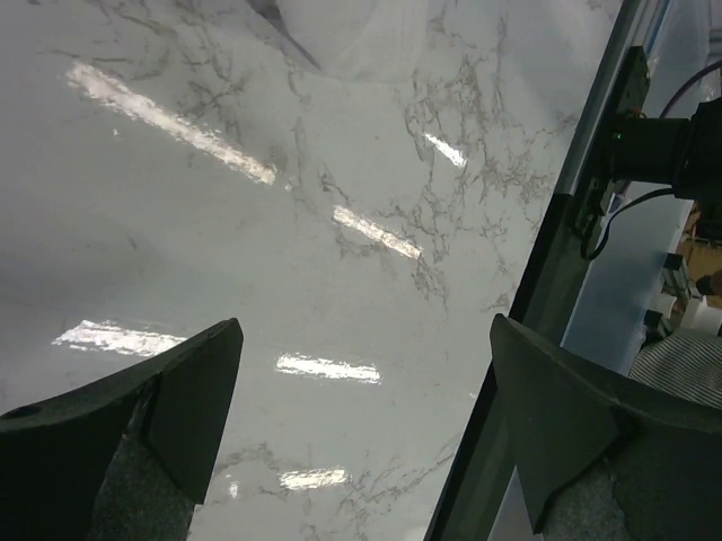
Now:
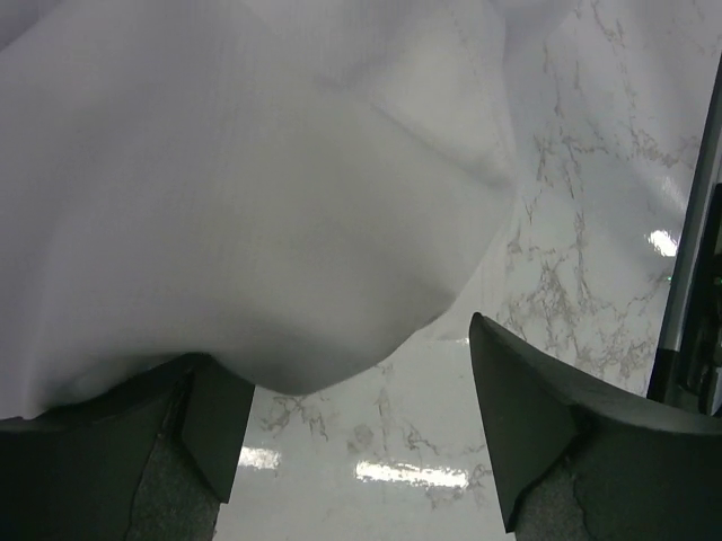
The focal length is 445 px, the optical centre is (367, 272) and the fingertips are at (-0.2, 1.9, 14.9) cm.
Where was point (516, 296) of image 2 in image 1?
[434, 78]
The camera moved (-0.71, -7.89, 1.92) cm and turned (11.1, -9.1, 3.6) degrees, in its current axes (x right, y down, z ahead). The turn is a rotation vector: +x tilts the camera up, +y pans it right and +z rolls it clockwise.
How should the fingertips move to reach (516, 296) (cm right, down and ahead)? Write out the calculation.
Same point in image 1: (434, 78)
Lens distortion: small
Corrected for the turn = (434, 78) rotated by (-11.1, 9.1, -3.6) degrees = (493, 163)
Parallax in y = 163 - 296 = -133 px
Pixels from centre = 163 - 272 = -109 px
Depth = (focal length * move down - pixels from centre * move ahead) / parallax = (445 * (-7.89) - (-109) * 1.92) / (-133) = (-3511.05 - (-209.28)) / (-133) = -3301.77 / (-133) = 24.8 cm
Right of the camera = (x - centre x) * depth / focal length = (516 - 367) * 24.8 / 445 = 8.3 cm
Down from the camera = (y - centre y) * depth / focal length = (296 - 272) * 24.8 / 445 = 1.3 cm
From the fingertips = (right, down, depth) - fingertips = (8.3, 1.3, 24.8) - (-0.2, 1.9, 14.9) = (8.5, -0.6, 9.9) cm
Between the fingers? no
